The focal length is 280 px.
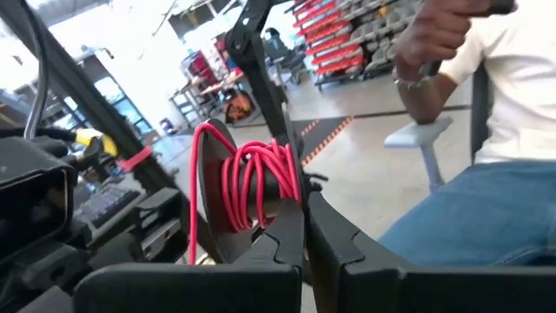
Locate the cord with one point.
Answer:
[259, 177]

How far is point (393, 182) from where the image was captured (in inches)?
68.48

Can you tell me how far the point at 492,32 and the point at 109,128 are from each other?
83.0cm

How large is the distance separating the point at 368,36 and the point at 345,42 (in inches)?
13.76

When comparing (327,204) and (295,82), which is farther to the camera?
(295,82)

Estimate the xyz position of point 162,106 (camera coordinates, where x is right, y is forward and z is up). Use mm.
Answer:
(-2251, 5379, 1009)

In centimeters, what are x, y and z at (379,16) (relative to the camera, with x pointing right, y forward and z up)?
(109.9, 310.2, 157.8)

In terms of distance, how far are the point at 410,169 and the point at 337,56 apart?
7.999 feet

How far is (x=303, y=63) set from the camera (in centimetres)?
511.0

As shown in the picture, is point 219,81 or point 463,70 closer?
point 463,70

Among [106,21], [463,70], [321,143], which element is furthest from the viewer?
[106,21]

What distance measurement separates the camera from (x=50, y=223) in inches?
5.83

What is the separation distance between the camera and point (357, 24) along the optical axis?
3369 mm

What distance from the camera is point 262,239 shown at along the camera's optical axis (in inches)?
2.69

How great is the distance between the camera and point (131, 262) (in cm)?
15.5

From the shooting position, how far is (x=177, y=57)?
206.88 inches

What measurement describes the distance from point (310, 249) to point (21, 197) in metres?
0.14

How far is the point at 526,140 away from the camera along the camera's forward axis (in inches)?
23.88
